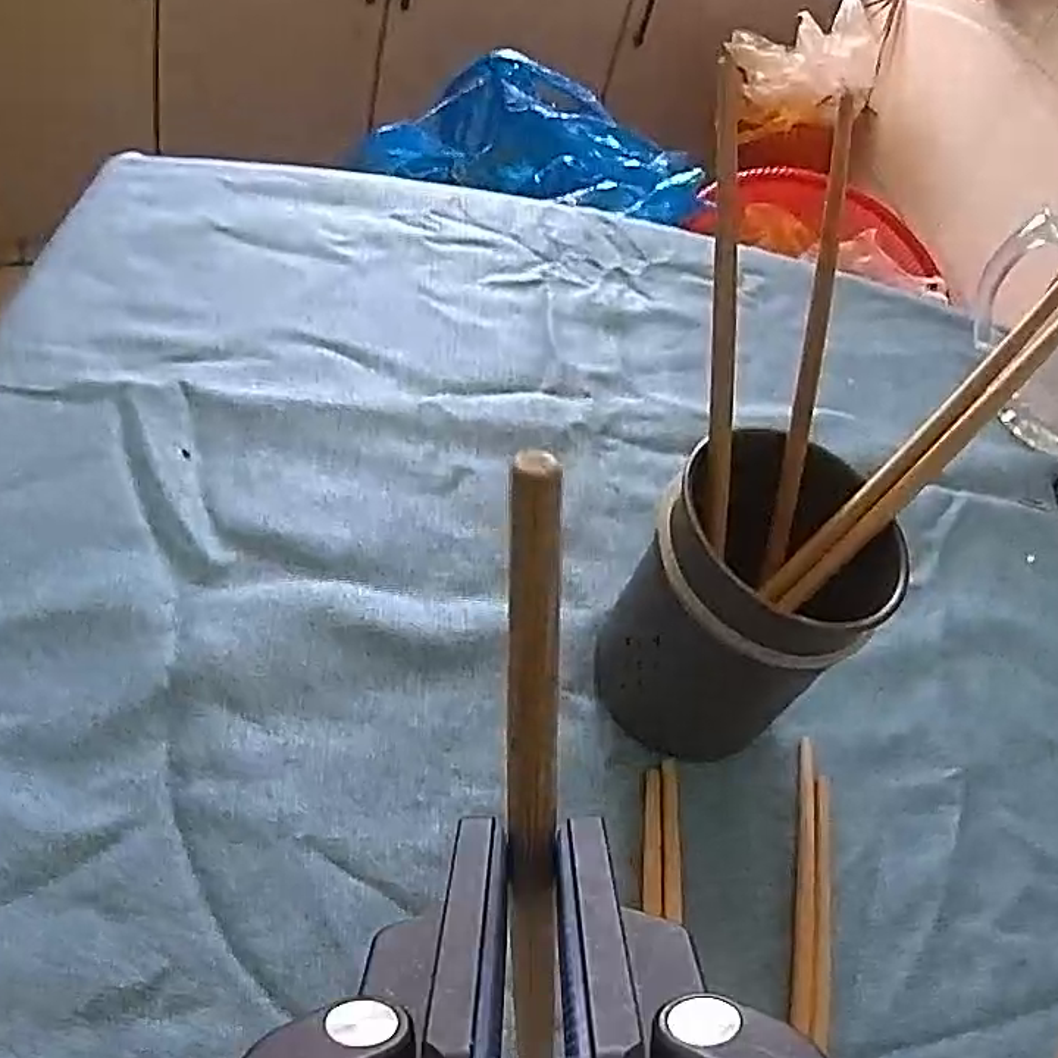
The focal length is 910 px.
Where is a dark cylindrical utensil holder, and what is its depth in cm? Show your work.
Location: (698, 661)
Edge pixels: (653, 540), (818, 675)
Size in pixels = √((818 - 653)² + (675 - 540)²) = 213 px
Physical size ≈ 6.7 cm
Depth = focal length · physical size / size in pixels = 910 · 6.7 / 213 = 28.6 cm
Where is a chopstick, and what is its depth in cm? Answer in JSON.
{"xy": [829, 257], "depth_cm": 26.7}
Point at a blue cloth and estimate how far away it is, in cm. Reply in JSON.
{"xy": [159, 722], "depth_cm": 29.2}
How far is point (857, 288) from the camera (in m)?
0.580
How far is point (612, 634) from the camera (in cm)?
32.9
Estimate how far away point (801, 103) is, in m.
1.051
